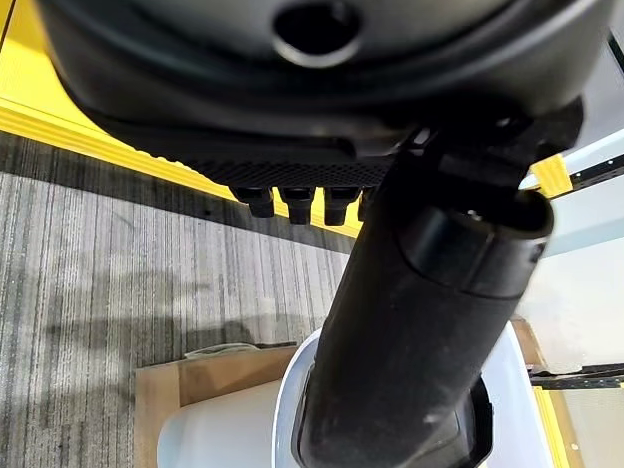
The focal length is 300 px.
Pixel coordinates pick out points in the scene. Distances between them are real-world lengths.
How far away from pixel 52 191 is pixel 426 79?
0.627 metres

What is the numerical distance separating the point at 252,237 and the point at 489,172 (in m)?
0.698

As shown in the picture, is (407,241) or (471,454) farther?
(471,454)

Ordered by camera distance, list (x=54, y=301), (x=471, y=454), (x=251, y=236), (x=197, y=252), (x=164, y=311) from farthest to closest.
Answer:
(x=251, y=236), (x=197, y=252), (x=164, y=311), (x=54, y=301), (x=471, y=454)

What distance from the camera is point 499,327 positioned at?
0.243 feet

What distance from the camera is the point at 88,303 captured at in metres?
0.482

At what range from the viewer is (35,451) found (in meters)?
0.384

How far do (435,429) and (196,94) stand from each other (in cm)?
10.6

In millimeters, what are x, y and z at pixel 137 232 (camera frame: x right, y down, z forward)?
(-316, -2, 565)

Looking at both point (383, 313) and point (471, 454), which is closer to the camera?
point (383, 313)

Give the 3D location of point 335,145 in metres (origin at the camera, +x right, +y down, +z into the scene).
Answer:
(0.005, -0.018, 0.061)

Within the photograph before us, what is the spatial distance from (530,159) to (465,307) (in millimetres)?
35

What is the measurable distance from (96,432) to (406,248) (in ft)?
1.851

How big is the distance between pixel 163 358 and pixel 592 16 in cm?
61.5

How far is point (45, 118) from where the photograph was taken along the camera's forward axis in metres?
0.344

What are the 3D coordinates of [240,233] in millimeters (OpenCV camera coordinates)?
(-168, 0, 721)

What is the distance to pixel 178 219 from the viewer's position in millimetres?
628

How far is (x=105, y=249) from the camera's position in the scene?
52.2 centimetres

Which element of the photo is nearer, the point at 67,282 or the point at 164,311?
the point at 67,282

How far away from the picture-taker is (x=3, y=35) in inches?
13.26

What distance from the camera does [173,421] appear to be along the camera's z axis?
376mm

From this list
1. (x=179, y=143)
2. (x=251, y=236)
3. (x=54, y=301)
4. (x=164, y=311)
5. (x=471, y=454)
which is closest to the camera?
(x=179, y=143)

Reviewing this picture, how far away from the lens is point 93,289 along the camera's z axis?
1.615 ft
